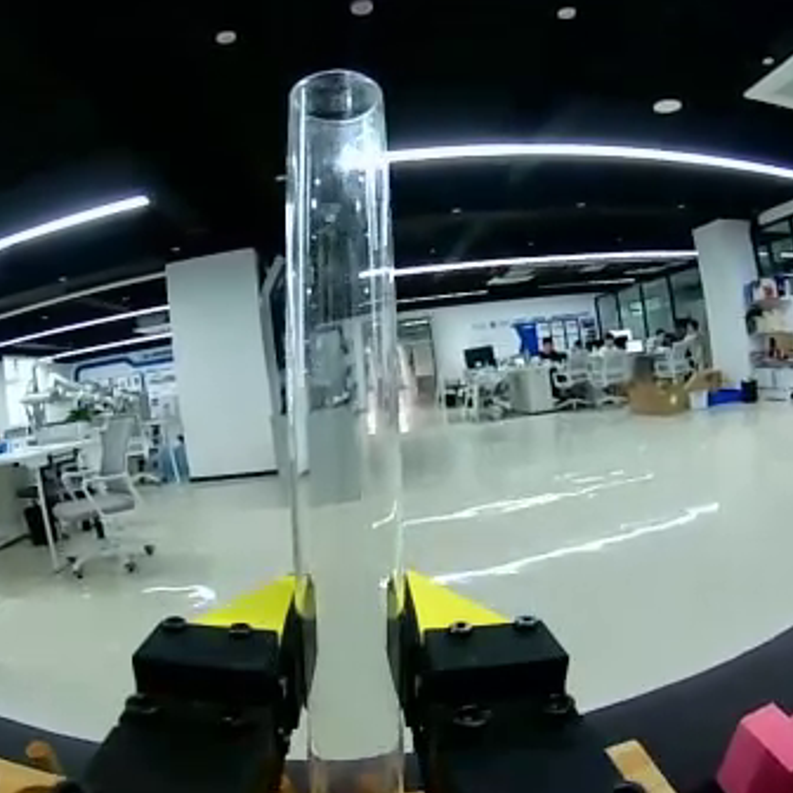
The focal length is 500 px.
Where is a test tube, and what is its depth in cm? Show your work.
Location: (341, 279)
Opposite edges: (294, 475), (401, 473)
Apparent span = √((401 - 294)² + (475 - 473)²) = 107 px
Real span ≈ 2.0 cm
Distance = focal length × real span / apparent span = 500 × 2.0 / 107 = 9.3 cm
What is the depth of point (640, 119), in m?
3.126
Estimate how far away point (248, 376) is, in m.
4.830
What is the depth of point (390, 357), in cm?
9.5
